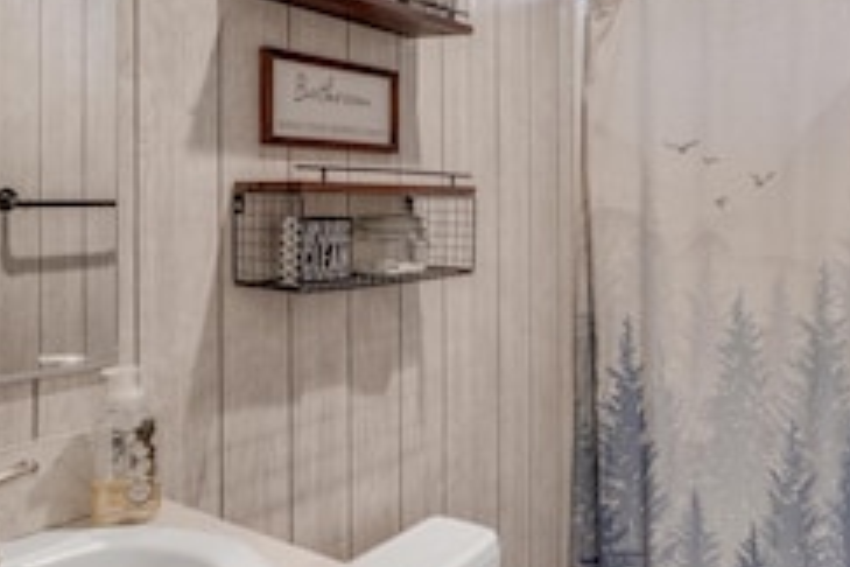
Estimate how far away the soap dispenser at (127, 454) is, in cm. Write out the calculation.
Endpoints: (127, 365), (127, 524)
Actual size ≈ 20.5 cm
Apparent size = 524 - 365 = 159 px
Focal length ≈ 850 px
Depth = focal length * actual size / apparent size = 850 * 20.5 / 159 = 109.6 cm
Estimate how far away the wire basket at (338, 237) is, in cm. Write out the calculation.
Endpoints: (231, 230), (476, 230)
Actual size ≈ 39.5 cm
Apparent size = 476 - 231 = 245 px
Depth = focal length * actual size / apparent size = 850 * 39.5 / 245 = 137.0 cm
